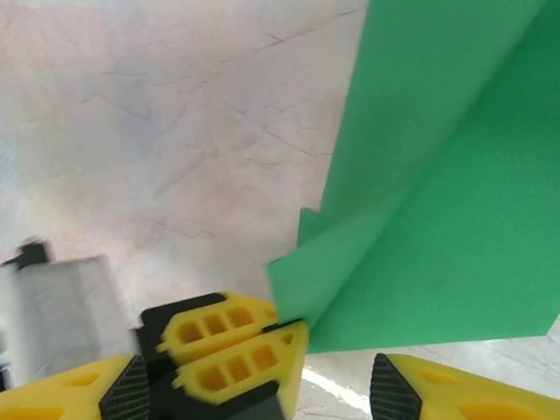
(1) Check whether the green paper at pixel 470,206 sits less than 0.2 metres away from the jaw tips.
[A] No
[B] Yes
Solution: [B]
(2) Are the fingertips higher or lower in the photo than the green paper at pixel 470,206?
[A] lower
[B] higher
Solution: [A]
